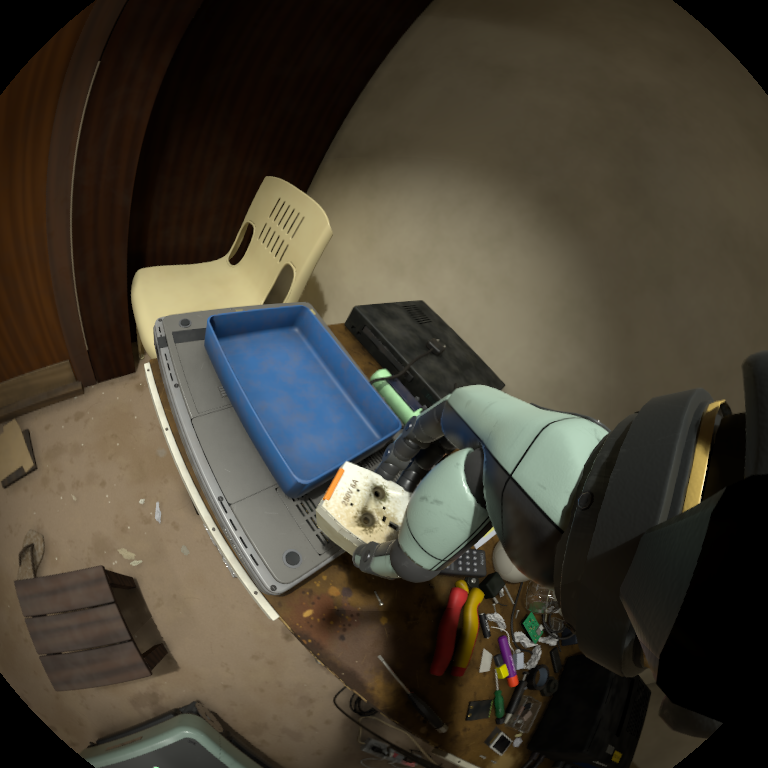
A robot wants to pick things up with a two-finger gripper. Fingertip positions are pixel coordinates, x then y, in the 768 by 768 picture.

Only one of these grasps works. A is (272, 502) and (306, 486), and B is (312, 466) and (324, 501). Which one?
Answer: B

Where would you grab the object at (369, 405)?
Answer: [[217, 417], [255, 393]]

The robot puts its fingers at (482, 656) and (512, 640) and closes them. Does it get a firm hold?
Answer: Yes

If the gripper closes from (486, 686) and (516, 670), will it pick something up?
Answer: No

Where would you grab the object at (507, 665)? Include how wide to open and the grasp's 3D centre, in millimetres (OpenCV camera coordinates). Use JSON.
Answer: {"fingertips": [[484, 661], [513, 646]], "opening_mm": 63, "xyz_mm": [157, 367, 248]}

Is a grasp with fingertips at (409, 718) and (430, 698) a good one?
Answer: Yes

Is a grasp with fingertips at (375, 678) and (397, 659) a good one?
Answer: No

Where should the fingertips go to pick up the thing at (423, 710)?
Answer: [[399, 705], [423, 687]]

